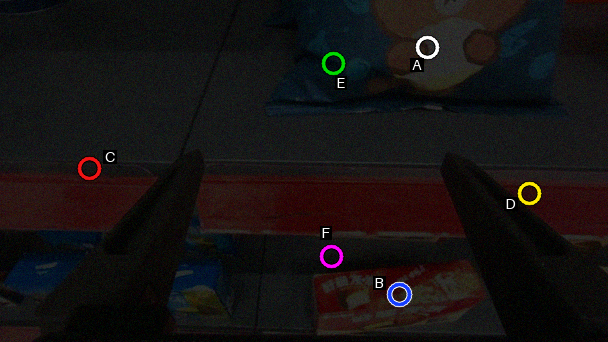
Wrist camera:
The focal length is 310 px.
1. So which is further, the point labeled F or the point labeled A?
The point labeled F.
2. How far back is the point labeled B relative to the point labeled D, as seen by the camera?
Approx. 24.6 centimetres.
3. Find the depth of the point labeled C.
Approx. 19.6 centimetres.
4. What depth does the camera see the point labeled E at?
Approx. 19.3 centimetres.
